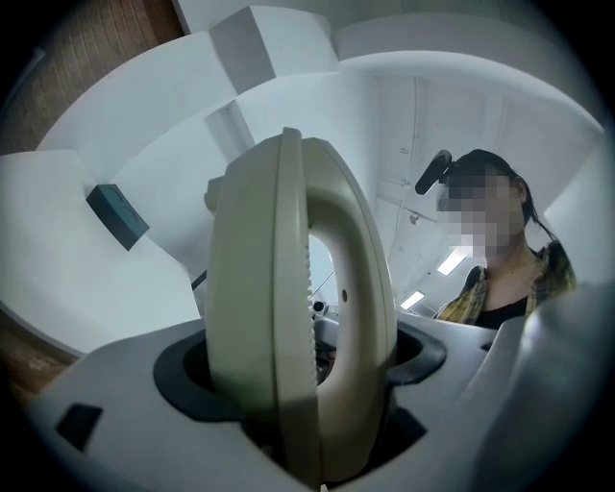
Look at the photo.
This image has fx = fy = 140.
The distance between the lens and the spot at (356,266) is 8.6 cm.
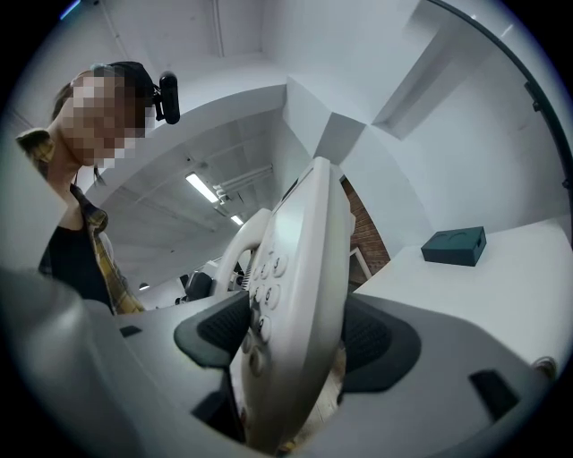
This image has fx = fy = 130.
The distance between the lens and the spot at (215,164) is 230.4 cm.
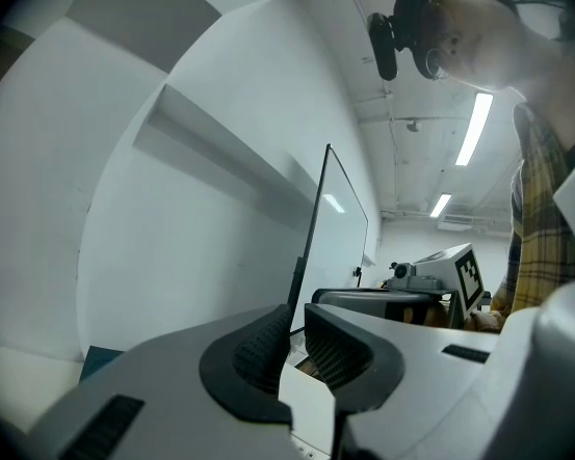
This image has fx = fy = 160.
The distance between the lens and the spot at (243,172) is 68.4 cm.
